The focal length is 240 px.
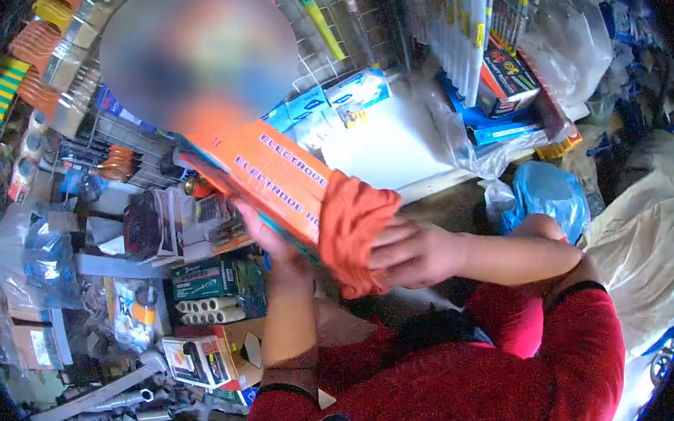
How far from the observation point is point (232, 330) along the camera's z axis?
23.93 inches

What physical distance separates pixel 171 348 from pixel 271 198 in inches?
27.50

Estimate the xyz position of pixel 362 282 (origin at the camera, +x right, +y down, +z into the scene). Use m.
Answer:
(0.027, 0.079, 0.256)

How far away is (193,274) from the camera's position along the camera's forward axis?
679 millimetres

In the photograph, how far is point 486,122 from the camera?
1.356 feet

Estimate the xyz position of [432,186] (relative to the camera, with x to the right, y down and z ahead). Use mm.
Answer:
(328, -81, 793)

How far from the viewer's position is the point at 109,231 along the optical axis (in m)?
0.559

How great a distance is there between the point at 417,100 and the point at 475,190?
0.487 m

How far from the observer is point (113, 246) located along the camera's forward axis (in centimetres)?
56.2

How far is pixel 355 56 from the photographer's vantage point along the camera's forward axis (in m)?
0.487

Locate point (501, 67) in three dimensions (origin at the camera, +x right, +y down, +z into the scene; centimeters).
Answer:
(35.2, -29.9, 36.0)

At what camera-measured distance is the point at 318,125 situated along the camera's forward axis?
54.3 centimetres

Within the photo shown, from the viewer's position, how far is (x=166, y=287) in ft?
2.327

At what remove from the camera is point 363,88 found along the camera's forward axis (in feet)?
1.684

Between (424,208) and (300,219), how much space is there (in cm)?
72.7
